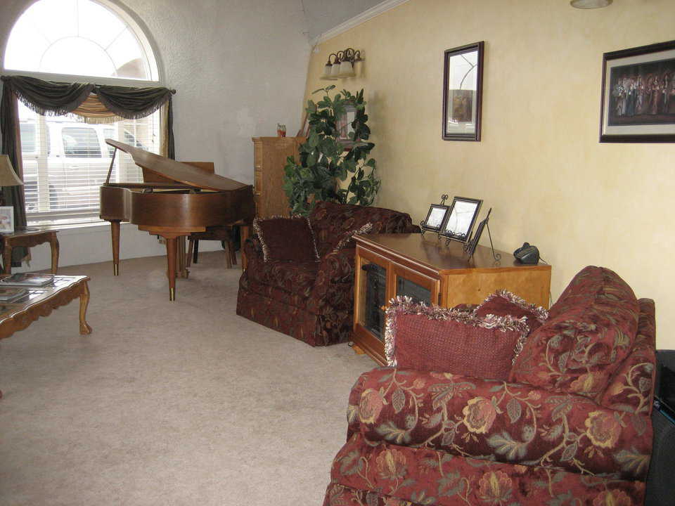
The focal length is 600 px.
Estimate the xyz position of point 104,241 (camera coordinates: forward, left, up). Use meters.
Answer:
(6.80, 2.63, 0.13)

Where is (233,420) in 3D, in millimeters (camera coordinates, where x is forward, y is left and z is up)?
(3043, 527, -846)

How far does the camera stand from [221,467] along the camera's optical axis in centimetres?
260

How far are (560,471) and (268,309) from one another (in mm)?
3115

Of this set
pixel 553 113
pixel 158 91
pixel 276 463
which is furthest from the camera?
pixel 158 91

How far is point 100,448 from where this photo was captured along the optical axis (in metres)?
2.73

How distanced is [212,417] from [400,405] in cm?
165

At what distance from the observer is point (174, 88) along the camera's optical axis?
7000mm

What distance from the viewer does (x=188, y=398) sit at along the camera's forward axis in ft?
10.8

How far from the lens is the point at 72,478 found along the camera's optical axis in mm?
2473

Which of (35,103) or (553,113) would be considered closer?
(553,113)

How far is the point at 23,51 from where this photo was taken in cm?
618

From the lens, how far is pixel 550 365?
5.47 feet

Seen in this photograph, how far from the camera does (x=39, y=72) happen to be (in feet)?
20.3

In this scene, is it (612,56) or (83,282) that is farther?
(83,282)

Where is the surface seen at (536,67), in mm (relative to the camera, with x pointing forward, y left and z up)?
(3508, -1156, 1082)

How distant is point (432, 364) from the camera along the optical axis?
1937 millimetres

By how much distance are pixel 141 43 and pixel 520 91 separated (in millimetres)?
4812

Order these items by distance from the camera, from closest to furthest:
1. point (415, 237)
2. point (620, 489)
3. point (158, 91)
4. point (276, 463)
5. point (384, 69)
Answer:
point (620, 489) → point (276, 463) → point (415, 237) → point (384, 69) → point (158, 91)

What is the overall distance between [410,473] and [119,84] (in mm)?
6125

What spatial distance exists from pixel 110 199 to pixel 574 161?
4193 millimetres

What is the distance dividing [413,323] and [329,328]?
7.37 ft

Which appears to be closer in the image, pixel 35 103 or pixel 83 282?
pixel 83 282
